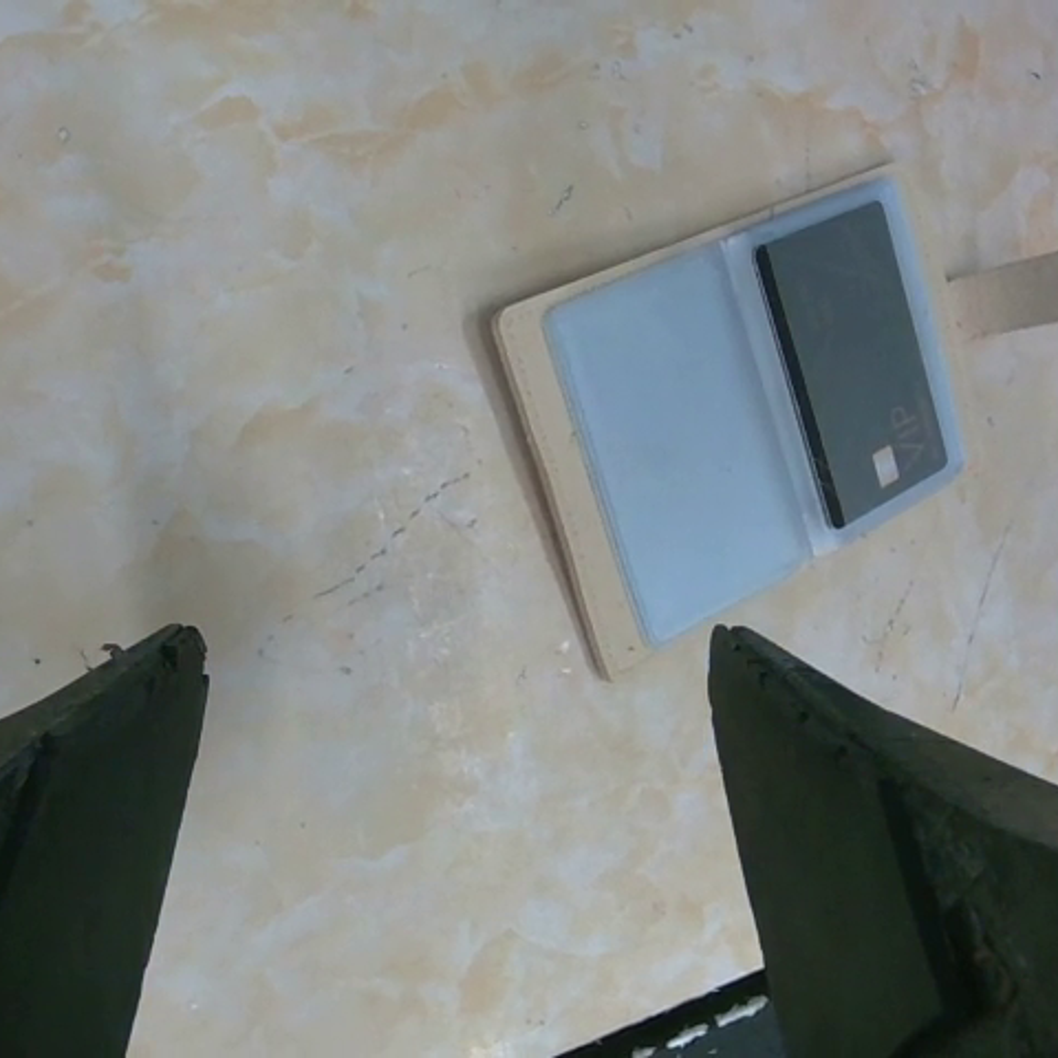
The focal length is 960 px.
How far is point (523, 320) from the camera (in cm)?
23.5
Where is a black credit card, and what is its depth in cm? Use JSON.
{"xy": [825, 265], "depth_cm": 27.3}
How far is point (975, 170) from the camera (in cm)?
31.1
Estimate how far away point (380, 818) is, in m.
0.23
